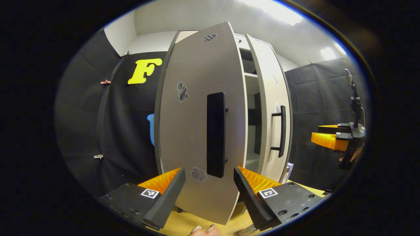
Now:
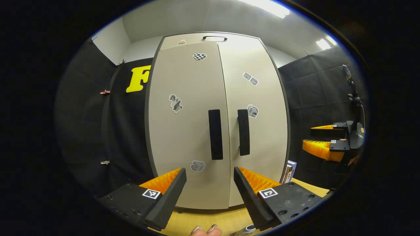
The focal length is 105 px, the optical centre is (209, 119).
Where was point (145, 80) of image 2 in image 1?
[149, 73]
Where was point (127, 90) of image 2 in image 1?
[129, 82]
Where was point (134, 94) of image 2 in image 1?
[136, 86]
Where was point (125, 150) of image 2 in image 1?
[121, 144]
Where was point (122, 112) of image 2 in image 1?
[121, 104]
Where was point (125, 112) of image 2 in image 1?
[124, 104]
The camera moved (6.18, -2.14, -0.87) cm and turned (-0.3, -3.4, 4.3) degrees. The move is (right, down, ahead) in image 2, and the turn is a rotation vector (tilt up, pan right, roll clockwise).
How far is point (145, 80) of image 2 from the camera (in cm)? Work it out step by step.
Same point in image 1: (149, 73)
Lens distortion: too large to triangulate
Estimated depth ~ 74.2 cm
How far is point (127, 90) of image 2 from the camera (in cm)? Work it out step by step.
Same point in image 1: (129, 82)
Lens distortion: too large to triangulate
Estimated depth ~ 69.0 cm
